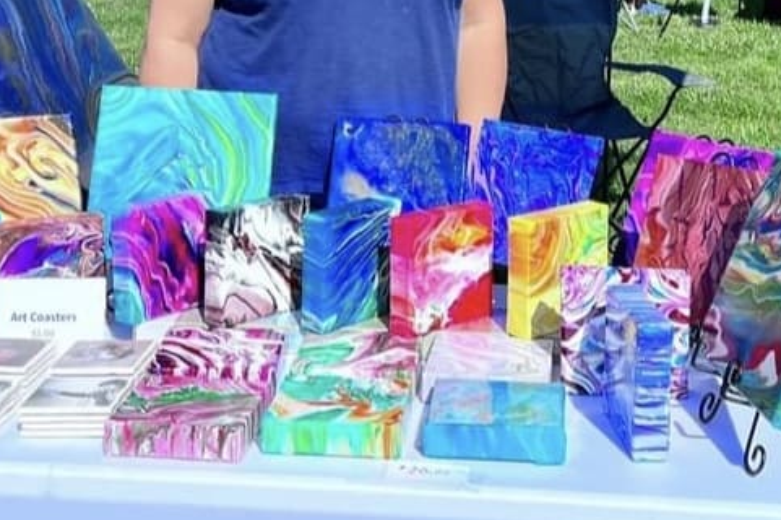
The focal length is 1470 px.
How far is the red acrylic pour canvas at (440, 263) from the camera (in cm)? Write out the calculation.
Opposite edges: (443, 205), (442, 329)
Actual size ≈ 16.0 cm
Apparent size = √((443 − 442)² + (329 − 205)²) = 124 px
Depth = focal length × actual size / apparent size = 1470 × 16.0 / 124 = 189.7 cm
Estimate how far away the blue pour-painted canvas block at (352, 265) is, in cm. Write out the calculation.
Opposite edges: (349, 202), (342, 329)
Actual size ≈ 16.7 cm
Apparent size = √((349 − 342)² + (329 − 202)²) = 127 px
Depth = focal length × actual size / apparent size = 1470 × 16.7 / 127 = 193.3 cm
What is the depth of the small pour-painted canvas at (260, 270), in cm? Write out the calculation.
Opposite edges: (253, 203), (253, 324)
Actual size ≈ 15.9 cm
Apparent size = 324 − 203 = 121 px
Depth = focal length × actual size / apparent size = 1470 × 15.9 / 121 = 193.2 cm
